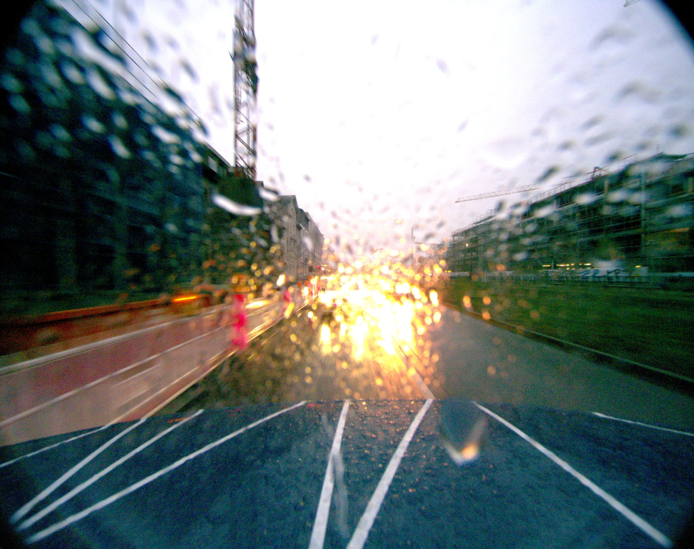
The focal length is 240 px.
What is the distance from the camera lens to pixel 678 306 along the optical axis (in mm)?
12427

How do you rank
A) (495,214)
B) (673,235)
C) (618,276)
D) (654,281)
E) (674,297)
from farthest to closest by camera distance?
(495,214) > (673,235) > (618,276) > (654,281) > (674,297)

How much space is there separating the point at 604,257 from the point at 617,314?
165ft

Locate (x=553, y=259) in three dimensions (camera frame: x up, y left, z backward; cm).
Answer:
(407, -4655, -5540)

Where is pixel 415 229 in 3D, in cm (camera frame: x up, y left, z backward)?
(800, -1144, -4135)

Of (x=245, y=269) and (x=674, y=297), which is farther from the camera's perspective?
(x=674, y=297)

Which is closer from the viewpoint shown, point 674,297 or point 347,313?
point 347,313

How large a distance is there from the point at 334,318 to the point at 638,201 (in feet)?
188

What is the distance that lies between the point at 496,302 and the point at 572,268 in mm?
43371

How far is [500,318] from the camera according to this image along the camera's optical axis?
8150 millimetres

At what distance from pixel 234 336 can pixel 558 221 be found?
233 ft

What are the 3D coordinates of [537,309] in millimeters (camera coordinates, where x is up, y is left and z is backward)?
(-1399, -8186, -10561)

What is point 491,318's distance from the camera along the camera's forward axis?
26.9 ft

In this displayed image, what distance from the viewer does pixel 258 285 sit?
10.1 meters

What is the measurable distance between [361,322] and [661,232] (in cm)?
5784

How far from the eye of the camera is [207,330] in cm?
379

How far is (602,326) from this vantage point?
685cm

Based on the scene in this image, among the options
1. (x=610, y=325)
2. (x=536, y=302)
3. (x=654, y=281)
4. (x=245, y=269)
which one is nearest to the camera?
(x=610, y=325)

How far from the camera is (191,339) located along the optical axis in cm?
335

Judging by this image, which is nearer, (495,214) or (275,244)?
(275,244)

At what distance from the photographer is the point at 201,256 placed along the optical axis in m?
15.9

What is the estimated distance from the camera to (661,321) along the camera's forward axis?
814 cm

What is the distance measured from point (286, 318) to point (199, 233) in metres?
8.29
